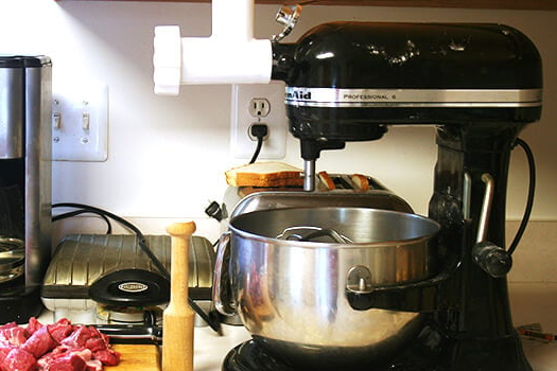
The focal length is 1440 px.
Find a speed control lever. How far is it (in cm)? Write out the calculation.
Position in the image: (485, 247)
Edge pixels: (483, 174), (493, 277)
Span in pixels = √((493 - 483)² + (277 - 174)²) = 103 px
Actual span ≈ 11.0 cm
Depth = focal length × actual span / span in pixels = 1440 × 11.0 / 103 = 153.8 cm
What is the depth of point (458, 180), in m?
1.614
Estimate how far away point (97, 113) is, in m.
2.016
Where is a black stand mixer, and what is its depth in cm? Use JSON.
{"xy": [462, 204], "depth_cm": 160.9}
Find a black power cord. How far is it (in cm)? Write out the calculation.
Position in the image: (142, 247)
Edge pixels: (62, 202), (221, 330)
Span in pixels = √((221 - 62)² + (330 - 202)²) = 204 px
Actual span ≈ 25.3 cm
Depth = focal length × actual span / span in pixels = 1440 × 25.3 / 204 = 178.6 cm
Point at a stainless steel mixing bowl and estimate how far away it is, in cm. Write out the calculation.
Position in the image: (319, 281)
Edge pixels: (213, 289), (434, 272)
Span in pixels = √((434 - 213)² + (289 - 272)²) = 222 px
Actual span ≈ 23.4 cm
Depth = focal length × actual span / span in pixels = 1440 × 23.4 / 222 = 151.8 cm
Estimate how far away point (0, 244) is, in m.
1.824
